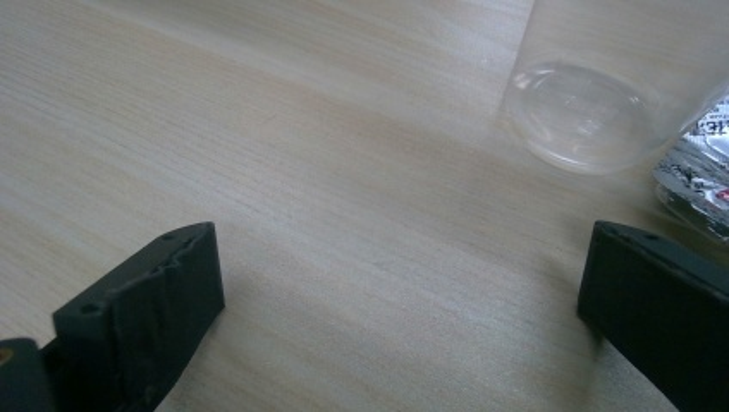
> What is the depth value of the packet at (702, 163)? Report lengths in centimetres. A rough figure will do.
10 centimetres from the camera.
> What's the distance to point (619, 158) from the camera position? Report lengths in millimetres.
Around 117 millimetres.
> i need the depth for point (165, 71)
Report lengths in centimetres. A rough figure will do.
Estimated at 14 centimetres.
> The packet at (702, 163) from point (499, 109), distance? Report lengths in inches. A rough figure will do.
Roughly 2 inches in a straight line.
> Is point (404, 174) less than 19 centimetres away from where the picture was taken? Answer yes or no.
Yes.
